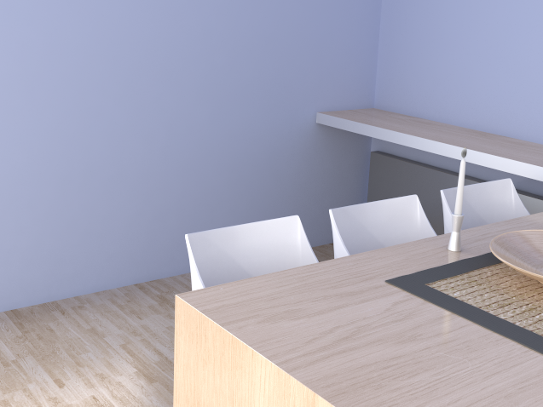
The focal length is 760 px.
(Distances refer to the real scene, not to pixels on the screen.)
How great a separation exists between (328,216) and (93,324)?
5.66 feet

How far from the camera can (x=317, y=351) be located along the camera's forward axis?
1.78 metres

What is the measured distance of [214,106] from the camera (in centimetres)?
399

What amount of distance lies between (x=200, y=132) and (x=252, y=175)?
0.44 meters

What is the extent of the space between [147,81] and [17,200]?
845 mm

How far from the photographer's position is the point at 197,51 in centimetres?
385

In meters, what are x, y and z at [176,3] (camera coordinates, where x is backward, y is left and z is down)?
(-3.71, 0.47, -0.99)

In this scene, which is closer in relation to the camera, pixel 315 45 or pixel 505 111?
pixel 505 111

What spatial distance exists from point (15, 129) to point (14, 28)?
452 mm

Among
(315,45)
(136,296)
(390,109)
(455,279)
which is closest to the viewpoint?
(455,279)

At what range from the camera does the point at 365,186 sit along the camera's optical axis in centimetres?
481

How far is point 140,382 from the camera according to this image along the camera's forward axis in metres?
3.02

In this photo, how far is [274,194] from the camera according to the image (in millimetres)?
4383

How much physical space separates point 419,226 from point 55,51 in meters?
1.81

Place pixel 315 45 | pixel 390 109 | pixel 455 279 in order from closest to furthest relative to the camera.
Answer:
pixel 455 279 → pixel 315 45 → pixel 390 109

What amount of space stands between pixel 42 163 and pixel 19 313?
0.71 meters

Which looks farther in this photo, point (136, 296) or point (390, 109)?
point (390, 109)

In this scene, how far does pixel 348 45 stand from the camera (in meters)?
4.43

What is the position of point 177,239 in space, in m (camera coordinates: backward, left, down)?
(-4.07, 0.50, 0.19)

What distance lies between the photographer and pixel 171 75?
3.79 m

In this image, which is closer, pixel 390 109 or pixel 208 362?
pixel 208 362

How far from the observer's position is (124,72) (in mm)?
3638

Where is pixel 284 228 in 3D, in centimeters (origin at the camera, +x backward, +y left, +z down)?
(-256, -4, 8)
